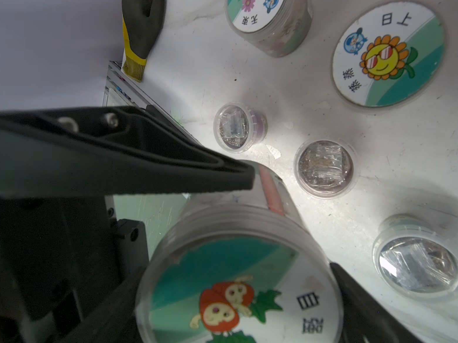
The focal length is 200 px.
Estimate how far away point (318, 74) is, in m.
0.270
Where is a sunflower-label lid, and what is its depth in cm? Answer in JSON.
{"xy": [390, 47], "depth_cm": 16.1}
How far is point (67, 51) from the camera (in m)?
0.491
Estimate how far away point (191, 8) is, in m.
0.374
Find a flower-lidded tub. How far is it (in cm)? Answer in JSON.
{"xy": [269, 18], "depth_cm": 21.0}
